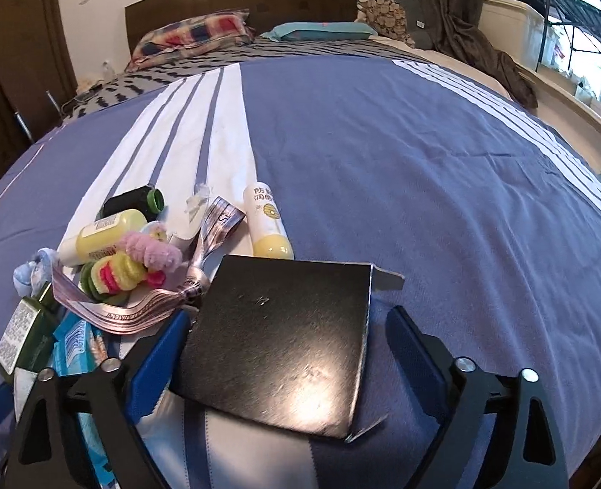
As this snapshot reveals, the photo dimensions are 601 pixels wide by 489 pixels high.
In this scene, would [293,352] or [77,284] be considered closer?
[293,352]

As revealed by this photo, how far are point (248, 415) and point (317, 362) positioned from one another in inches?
1.23

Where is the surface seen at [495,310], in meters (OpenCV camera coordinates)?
(0.104, 0.035, 0.108)

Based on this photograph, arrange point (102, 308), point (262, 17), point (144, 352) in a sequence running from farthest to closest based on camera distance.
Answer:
point (262, 17) → point (102, 308) → point (144, 352)

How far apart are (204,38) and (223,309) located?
1399 mm

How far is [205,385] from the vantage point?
0.083 meters

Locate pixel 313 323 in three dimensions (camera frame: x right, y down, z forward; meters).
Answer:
(0.005, 0.030, 0.097)

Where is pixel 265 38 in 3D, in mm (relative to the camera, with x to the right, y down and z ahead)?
(-173, -1103, 1085)

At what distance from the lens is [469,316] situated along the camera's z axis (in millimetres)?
110

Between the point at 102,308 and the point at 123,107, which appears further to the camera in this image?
the point at 123,107

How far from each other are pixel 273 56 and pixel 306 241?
31.13 inches

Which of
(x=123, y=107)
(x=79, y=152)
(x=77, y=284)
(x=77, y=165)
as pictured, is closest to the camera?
(x=77, y=284)

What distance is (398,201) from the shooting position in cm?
17.1

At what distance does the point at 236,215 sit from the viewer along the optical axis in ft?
0.518

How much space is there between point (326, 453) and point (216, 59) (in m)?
1.076

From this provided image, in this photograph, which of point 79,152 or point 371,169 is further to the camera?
point 79,152

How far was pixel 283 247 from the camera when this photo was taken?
13.4 cm

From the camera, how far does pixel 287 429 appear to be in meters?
0.073

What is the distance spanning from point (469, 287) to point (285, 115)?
265 mm

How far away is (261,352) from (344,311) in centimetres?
3.5

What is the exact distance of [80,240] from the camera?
0.460ft

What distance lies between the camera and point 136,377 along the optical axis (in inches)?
2.36

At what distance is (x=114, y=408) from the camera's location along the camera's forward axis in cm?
4.5
